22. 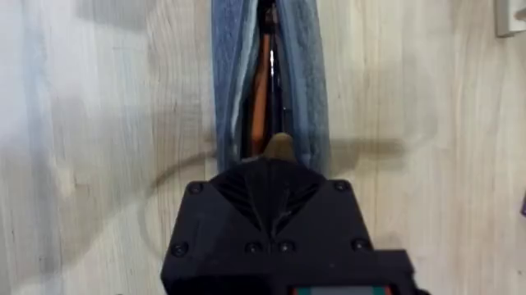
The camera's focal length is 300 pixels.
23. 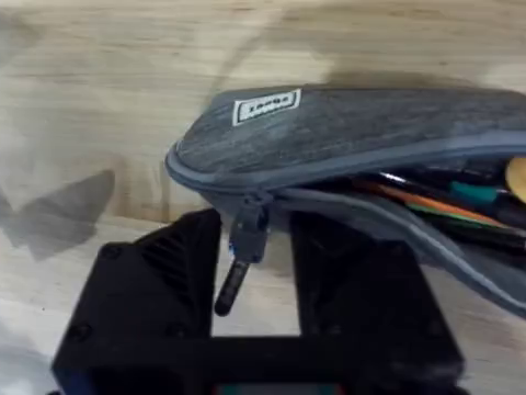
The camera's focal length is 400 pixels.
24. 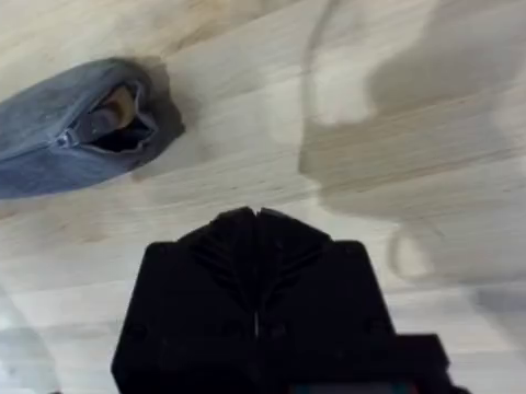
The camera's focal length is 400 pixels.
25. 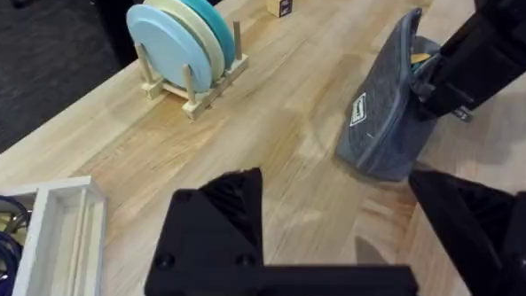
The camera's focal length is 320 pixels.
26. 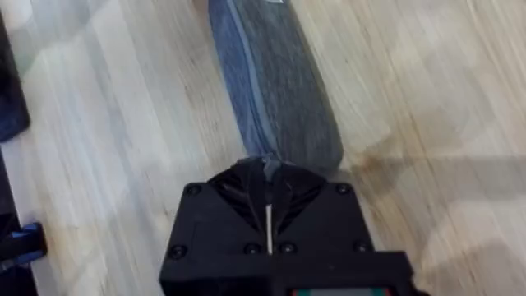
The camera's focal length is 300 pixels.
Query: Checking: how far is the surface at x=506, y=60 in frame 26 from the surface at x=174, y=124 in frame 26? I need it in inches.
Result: 12.5 in
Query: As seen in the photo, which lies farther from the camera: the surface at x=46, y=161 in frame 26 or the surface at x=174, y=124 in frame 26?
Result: the surface at x=46, y=161 in frame 26
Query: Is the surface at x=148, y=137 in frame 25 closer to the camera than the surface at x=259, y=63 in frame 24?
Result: no
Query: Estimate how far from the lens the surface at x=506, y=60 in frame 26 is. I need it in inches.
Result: 9.6 in
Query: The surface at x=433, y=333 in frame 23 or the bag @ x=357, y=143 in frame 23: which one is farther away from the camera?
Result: the bag @ x=357, y=143 in frame 23
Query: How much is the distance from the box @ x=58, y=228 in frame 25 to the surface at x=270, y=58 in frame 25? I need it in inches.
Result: 13.3 in
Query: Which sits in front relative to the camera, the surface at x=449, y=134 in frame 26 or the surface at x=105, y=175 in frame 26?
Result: the surface at x=449, y=134 in frame 26
